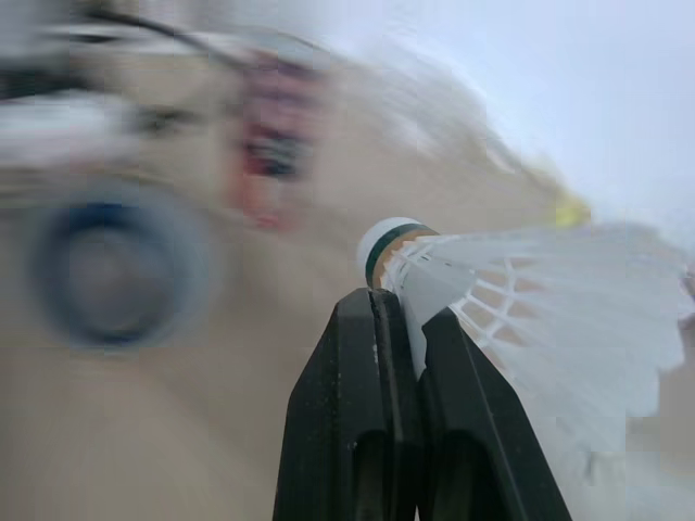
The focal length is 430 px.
* **depth at pixel (451, 313) (cm):** 7.4
* **greater camera distance (pixel (525, 152), pixel (344, 310)):** pixel (525, 152)
* **pixel (406, 337)/pixel (489, 156) farther from lens:** pixel (489, 156)
* **pixel (479, 378) distance from viewpoint (cm):** 6.4
* **camera range to pixel (420, 500) (cm):** 6.2
